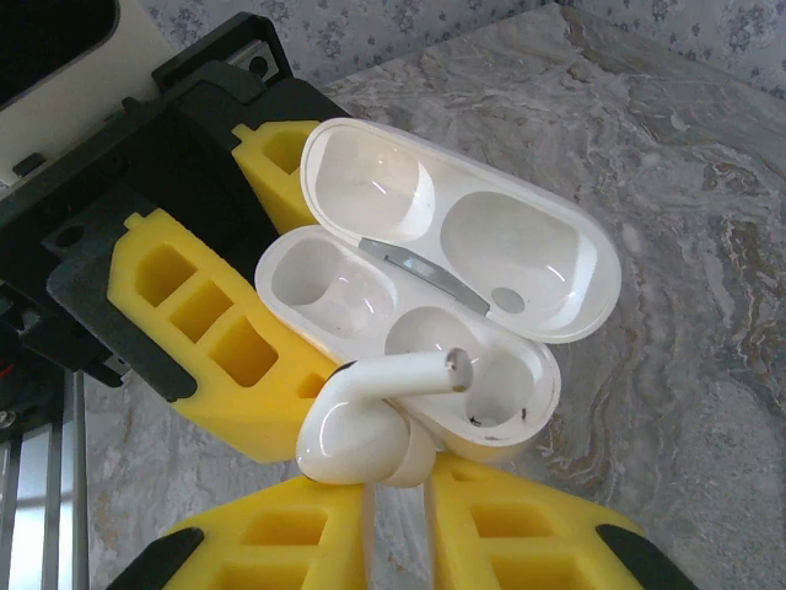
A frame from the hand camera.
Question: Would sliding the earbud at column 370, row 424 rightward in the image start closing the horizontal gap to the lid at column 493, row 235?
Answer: yes

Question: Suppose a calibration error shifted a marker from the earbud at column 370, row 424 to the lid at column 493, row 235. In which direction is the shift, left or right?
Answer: right

